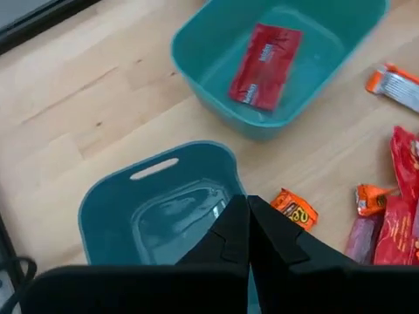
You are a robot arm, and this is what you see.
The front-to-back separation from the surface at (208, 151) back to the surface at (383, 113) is 0.063 metres.
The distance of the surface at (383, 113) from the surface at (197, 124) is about 0.217 metres.
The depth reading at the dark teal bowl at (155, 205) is 0.312 metres.
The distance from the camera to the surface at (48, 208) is 0.330 metres.
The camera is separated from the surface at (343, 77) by 0.338 metres.
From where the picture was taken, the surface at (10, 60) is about 0.397 metres away.
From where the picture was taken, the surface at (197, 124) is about 0.340 metres away.
